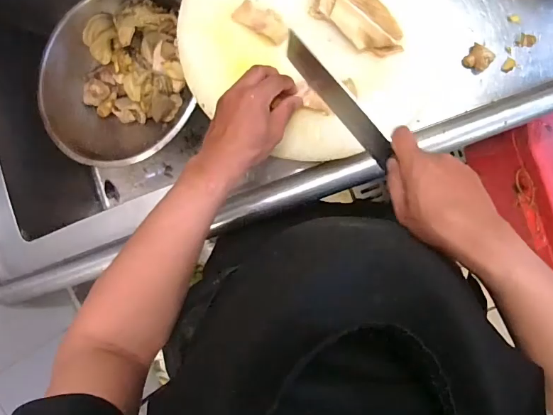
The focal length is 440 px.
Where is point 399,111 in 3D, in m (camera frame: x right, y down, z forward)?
(0.168, -0.131, 0.574)

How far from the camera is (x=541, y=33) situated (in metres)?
0.576

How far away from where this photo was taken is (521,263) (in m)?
0.350

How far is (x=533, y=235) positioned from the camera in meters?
0.912

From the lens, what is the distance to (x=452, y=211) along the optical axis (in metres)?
0.377

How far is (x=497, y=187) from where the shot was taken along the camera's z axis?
40.61 inches

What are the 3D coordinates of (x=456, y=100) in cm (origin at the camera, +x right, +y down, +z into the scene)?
(26.6, -15.8, 60.0)

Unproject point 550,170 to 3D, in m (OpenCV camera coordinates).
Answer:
(0.602, -0.073, 0.832)

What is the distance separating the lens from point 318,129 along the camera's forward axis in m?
0.551

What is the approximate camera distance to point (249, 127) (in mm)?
476

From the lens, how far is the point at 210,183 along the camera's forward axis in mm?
466

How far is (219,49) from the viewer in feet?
1.832
